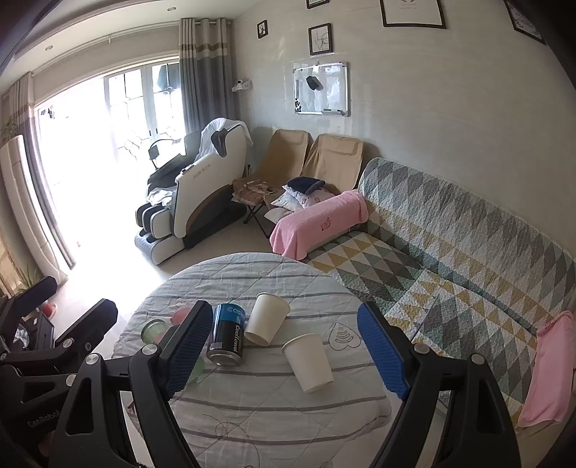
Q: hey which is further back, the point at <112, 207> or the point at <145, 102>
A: the point at <112, 207>
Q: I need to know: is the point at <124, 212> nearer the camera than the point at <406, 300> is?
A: no
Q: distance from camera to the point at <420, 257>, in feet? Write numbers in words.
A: four feet
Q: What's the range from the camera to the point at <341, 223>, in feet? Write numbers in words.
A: four feet
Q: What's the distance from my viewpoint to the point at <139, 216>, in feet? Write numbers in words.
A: six feet
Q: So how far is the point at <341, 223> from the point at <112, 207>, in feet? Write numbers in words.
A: nine feet
